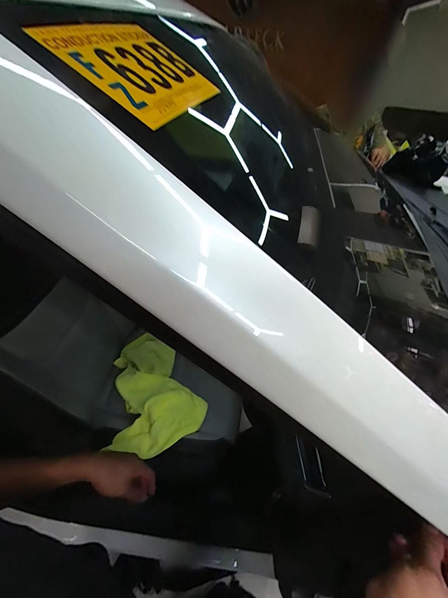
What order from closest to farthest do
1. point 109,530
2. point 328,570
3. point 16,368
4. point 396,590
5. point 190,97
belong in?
point 190,97
point 396,590
point 16,368
point 328,570
point 109,530

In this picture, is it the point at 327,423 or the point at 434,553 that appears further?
the point at 434,553

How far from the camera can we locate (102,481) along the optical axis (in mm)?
440

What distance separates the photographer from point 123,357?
37.41 inches

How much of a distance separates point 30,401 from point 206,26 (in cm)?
84.2

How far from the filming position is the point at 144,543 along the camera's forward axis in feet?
2.652

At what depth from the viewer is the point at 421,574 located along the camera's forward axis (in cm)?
26.7

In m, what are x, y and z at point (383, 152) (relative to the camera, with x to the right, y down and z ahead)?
(0.842, -0.773, 1.328)

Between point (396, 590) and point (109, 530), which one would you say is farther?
point (109, 530)

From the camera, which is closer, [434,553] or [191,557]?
[434,553]

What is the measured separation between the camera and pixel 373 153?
4.319 feet

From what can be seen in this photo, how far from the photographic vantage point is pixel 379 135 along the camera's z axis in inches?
56.43

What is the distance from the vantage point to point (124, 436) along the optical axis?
0.708m

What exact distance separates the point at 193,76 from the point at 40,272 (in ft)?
1.989

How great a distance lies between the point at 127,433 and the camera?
71.1 centimetres

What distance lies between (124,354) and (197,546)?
668mm

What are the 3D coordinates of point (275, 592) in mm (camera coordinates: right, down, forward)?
(207, 1177, 1013)

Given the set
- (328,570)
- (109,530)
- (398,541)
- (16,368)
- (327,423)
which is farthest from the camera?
(109,530)

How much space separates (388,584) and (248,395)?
2.449 ft

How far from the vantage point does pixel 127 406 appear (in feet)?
2.639

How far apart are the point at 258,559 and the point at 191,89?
113.6 cm

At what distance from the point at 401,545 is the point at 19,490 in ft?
1.781

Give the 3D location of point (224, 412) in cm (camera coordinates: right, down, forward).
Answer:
(0.2, 37.0, 82.2)
